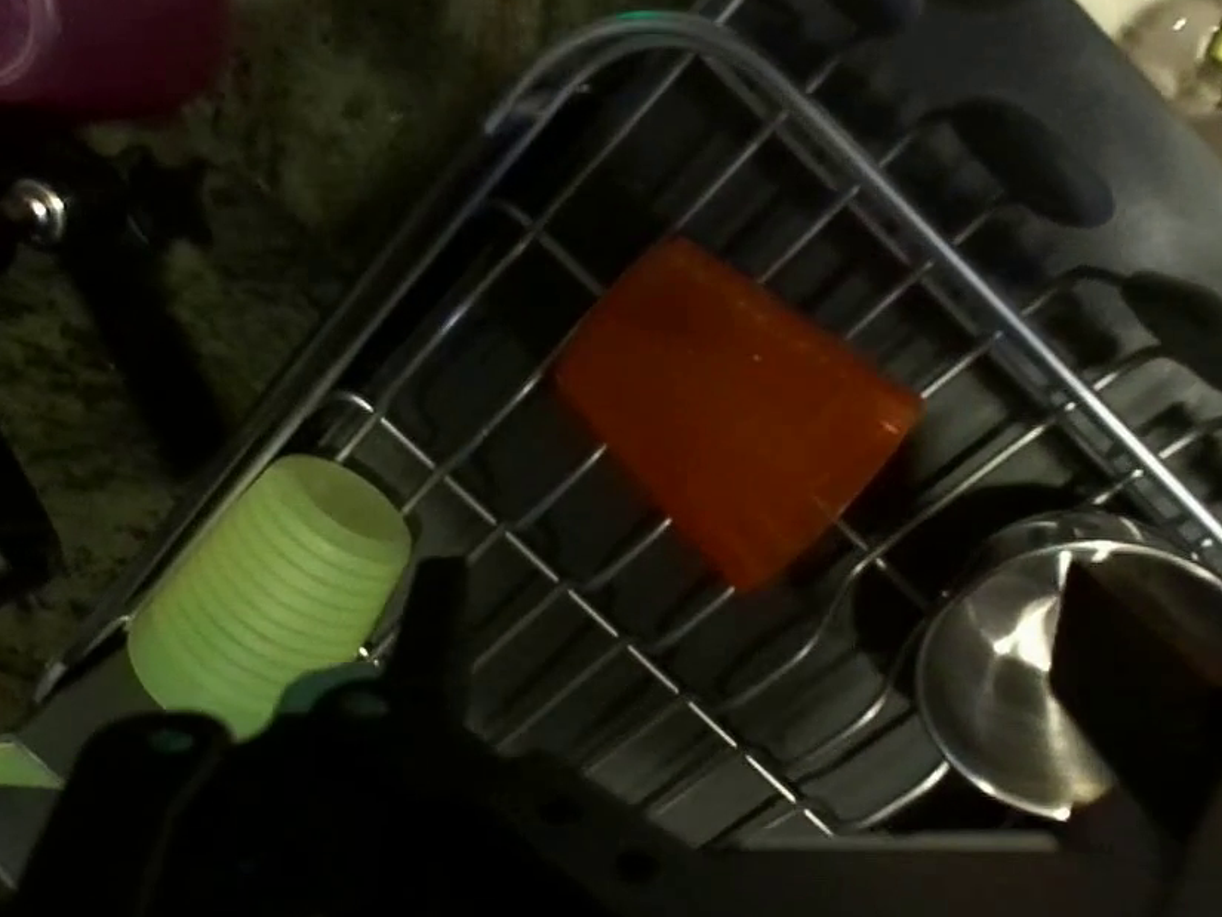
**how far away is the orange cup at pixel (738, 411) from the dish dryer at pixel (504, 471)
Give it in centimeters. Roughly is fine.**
Estimated: 13 cm.

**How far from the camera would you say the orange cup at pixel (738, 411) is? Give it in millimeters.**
Depth: 293 mm.

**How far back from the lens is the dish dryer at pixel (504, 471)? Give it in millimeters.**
Depth: 399 mm.

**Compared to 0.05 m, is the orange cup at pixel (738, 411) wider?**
yes

